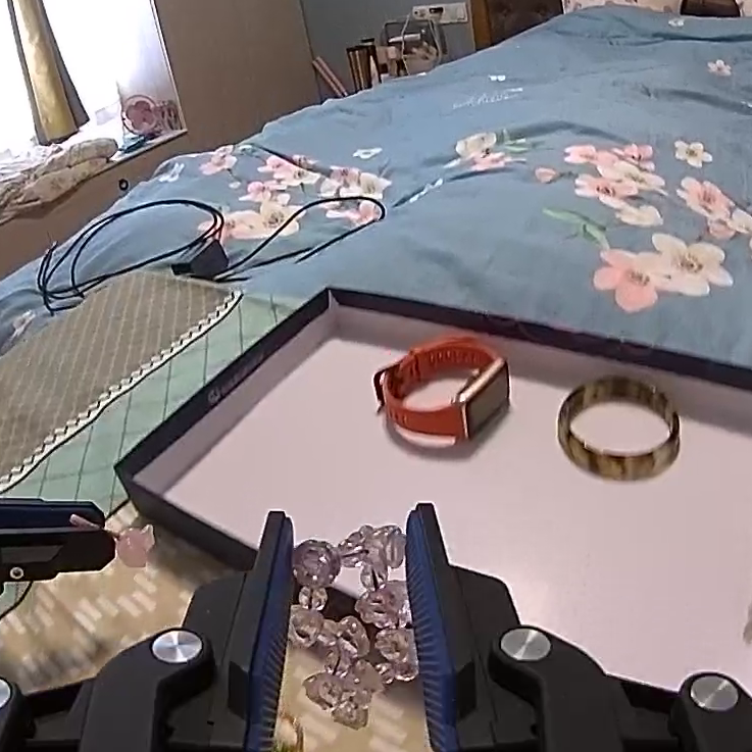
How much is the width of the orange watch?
6.6 cm

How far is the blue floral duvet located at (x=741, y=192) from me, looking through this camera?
68.5 cm

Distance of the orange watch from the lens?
30.6 cm

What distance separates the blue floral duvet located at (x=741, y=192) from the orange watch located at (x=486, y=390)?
64.2 cm

